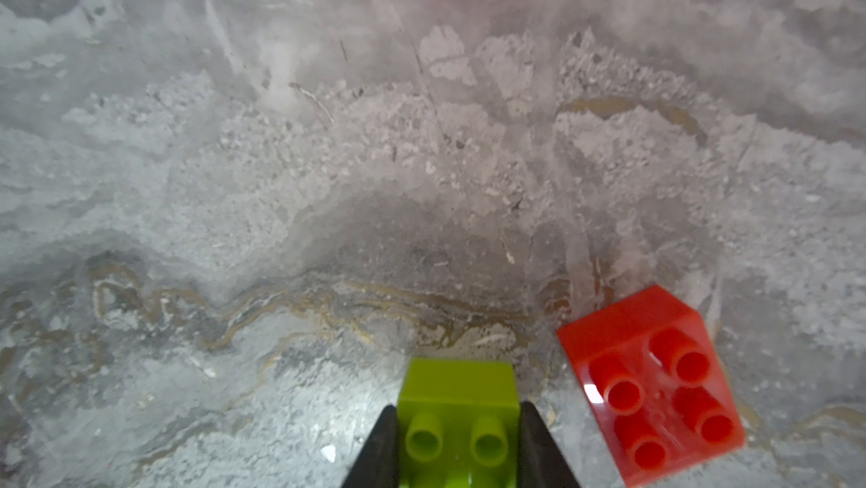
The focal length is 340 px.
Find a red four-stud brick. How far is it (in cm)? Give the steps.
Position in the image: (654, 386)
Opposite edges: (593, 413), (717, 357)
Size in the image = √((717 − 593)² + (413 − 357)²) = 136 px
Physical size ≈ 3.2 cm
Depth = focal length × physical size / size in the image = 340 × 3.2 / 136 = 8.0 cm
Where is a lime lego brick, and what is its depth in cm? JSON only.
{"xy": [460, 436], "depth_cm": 8.4}
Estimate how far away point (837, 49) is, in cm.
8.7
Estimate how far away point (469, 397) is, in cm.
8.6
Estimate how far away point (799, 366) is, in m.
0.10
